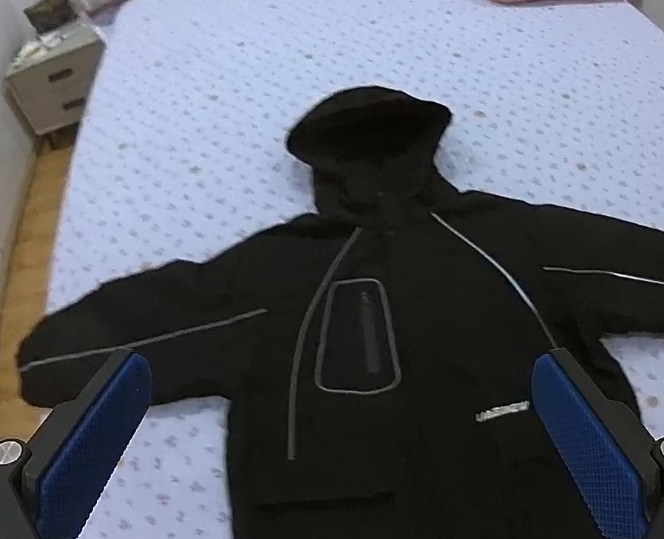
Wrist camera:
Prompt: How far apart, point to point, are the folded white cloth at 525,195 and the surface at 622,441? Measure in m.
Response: The camera can't see the folded white cloth from here.

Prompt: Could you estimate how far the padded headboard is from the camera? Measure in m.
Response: I can't find the padded headboard in this picture.

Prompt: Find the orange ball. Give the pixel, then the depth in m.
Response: I can't tell, because I don't see any orange ball.

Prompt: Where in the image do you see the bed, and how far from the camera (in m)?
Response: 503,69, 0.938 meters

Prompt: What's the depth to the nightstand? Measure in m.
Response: Maybe 1.450 meters.

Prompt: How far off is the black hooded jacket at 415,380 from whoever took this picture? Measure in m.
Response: Maybe 0.572 meters.

